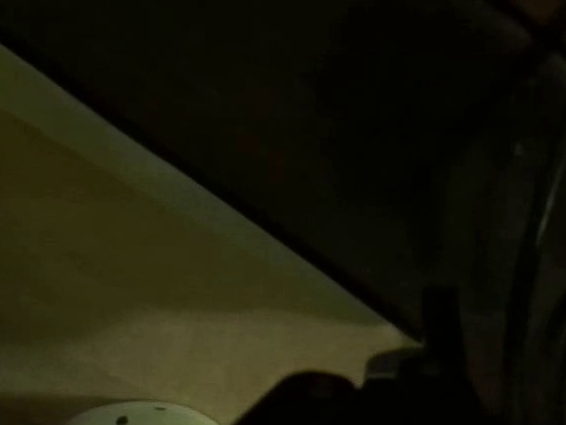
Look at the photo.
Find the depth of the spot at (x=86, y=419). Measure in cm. 20.7
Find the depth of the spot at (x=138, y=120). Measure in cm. 17.1
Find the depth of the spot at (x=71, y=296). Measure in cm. 19.3
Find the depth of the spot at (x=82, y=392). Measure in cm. 20.7
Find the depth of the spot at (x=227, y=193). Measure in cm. 17.5
